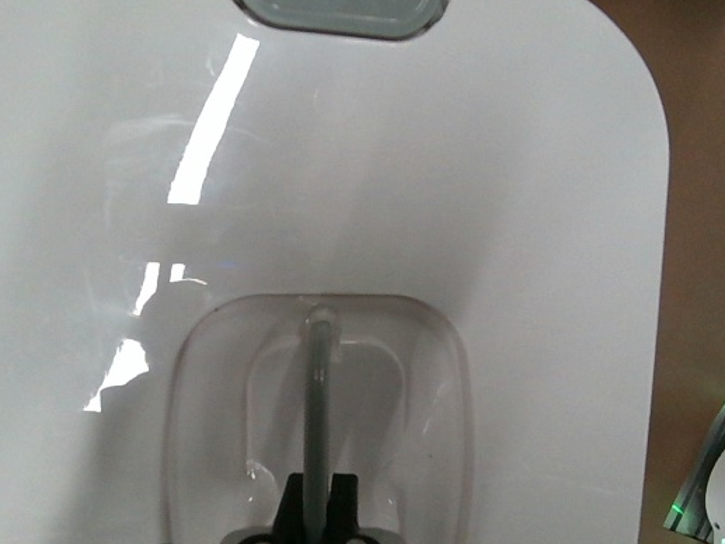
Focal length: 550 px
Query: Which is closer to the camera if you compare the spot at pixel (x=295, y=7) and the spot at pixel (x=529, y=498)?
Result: The spot at pixel (x=295, y=7).
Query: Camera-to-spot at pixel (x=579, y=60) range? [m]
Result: 0.186 metres.
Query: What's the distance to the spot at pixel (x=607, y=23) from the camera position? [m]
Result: 0.184 metres.
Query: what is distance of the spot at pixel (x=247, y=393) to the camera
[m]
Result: 0.184 metres.
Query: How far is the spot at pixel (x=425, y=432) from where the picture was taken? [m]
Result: 0.197 metres.
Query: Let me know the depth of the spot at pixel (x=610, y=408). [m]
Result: 0.200 metres.
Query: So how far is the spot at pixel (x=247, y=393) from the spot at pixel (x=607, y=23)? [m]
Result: 0.173 metres.
